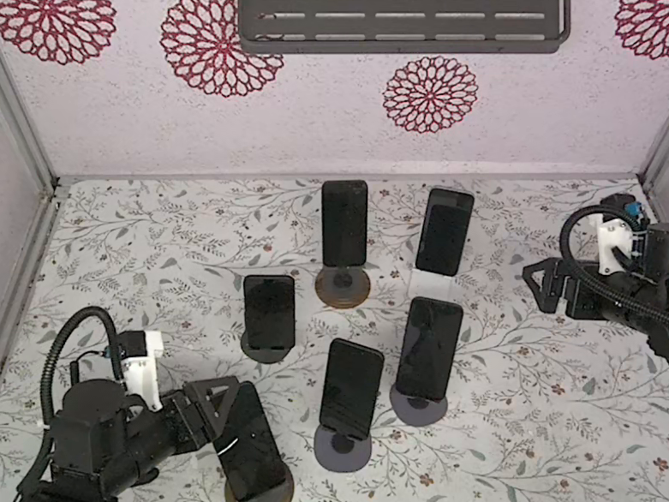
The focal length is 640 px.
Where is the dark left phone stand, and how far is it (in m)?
(259, 346), 0.961 m
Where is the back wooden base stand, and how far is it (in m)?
(339, 287), 1.074 m
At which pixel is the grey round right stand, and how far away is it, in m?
(414, 409), 0.937 m
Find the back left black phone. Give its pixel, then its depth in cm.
(344, 211), 97.6 cm
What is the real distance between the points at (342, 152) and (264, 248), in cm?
26.2
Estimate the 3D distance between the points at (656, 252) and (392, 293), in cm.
49.1
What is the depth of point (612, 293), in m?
0.606
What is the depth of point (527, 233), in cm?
115.8
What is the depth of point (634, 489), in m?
0.867
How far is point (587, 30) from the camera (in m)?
1.053
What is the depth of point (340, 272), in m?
1.080
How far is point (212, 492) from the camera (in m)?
0.862
